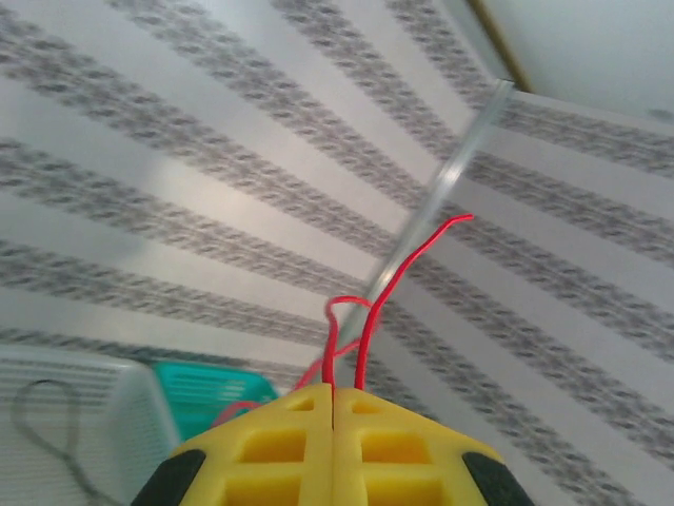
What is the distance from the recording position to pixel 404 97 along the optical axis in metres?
0.826

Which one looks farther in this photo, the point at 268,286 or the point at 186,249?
the point at 268,286

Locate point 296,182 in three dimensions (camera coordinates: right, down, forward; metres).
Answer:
(-0.063, -0.138, 0.777)

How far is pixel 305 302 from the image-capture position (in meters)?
0.944

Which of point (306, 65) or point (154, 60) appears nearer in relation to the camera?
point (154, 60)

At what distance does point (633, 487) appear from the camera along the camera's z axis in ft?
2.066

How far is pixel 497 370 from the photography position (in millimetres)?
804

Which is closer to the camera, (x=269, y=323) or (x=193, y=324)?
(x=193, y=324)

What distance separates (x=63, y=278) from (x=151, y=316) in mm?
161

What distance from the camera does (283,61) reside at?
65.5 centimetres

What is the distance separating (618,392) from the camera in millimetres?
670

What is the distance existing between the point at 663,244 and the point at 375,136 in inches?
21.04

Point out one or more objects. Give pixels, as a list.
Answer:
- red cable (397, 275)

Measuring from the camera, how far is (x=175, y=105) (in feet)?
1.950

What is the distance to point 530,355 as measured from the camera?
77.2 centimetres

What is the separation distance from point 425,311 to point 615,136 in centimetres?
50.2

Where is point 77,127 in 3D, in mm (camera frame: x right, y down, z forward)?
(-331, -170, 538)
